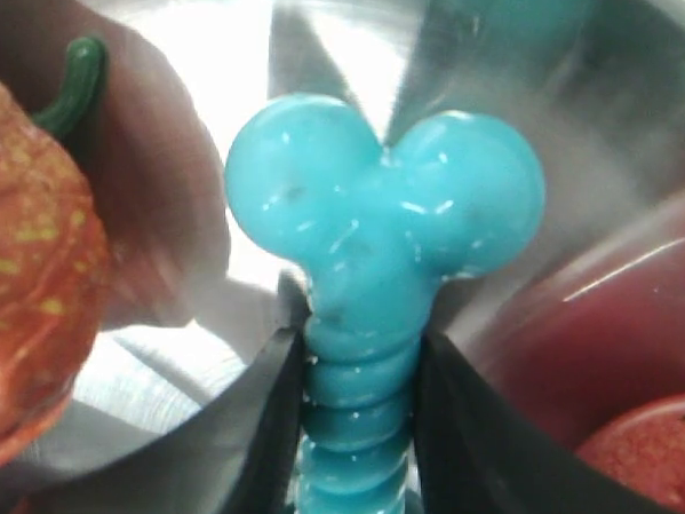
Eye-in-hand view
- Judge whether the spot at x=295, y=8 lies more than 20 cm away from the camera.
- no
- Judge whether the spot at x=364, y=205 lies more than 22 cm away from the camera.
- no
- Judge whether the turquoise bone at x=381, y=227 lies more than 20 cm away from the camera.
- no
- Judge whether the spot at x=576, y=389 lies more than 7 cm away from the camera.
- yes
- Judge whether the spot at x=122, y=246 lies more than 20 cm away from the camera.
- no
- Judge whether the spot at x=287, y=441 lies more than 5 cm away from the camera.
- yes
